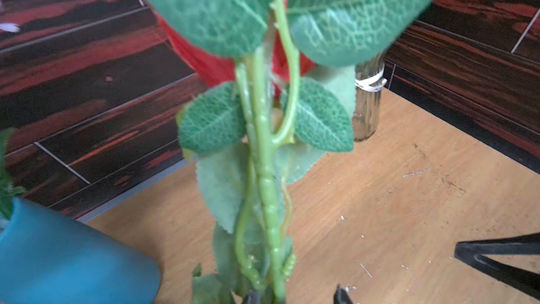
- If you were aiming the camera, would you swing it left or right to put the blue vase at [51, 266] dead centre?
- left
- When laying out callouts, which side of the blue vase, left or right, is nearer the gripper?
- right
